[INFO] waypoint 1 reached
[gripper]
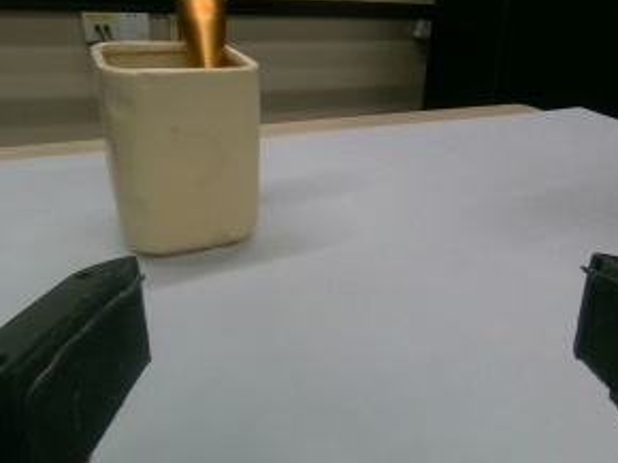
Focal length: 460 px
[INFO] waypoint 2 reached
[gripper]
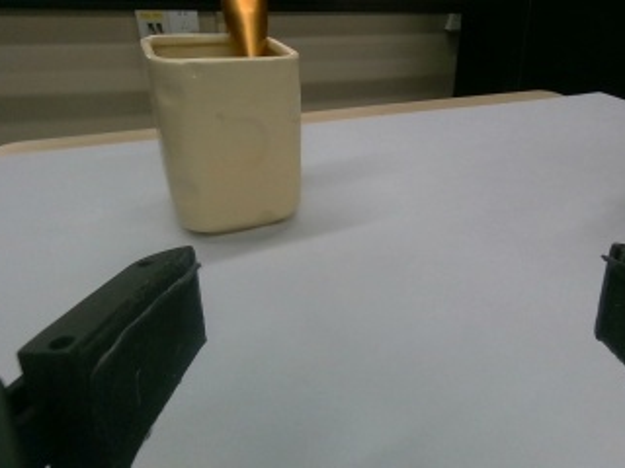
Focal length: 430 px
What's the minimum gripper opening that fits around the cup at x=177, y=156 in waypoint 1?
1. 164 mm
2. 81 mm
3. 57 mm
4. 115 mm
2
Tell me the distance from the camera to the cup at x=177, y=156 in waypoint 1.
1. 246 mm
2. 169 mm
1
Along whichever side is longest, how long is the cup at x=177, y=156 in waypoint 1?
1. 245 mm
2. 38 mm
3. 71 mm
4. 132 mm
4
